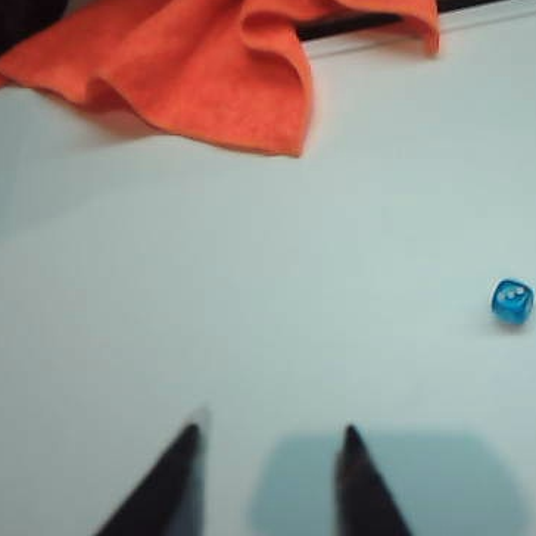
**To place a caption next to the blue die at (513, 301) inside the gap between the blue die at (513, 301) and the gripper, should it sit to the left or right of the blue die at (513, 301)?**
Left

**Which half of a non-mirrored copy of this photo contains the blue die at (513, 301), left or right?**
Right

